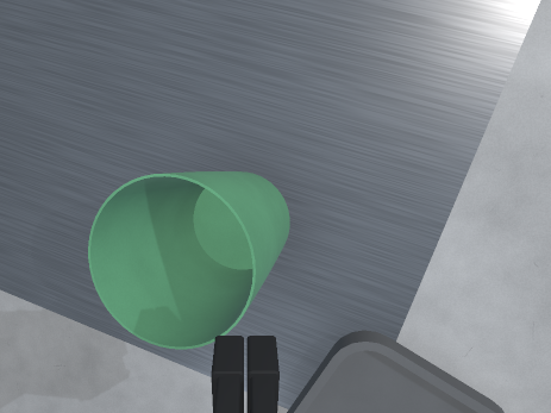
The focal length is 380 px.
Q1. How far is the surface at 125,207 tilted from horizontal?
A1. 89°.

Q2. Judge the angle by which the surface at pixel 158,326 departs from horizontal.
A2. 90°.

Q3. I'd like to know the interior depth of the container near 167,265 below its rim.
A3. 10 centimetres.

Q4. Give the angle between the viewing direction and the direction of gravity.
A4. 12°.

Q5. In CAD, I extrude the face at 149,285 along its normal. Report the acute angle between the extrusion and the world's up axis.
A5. 89°.

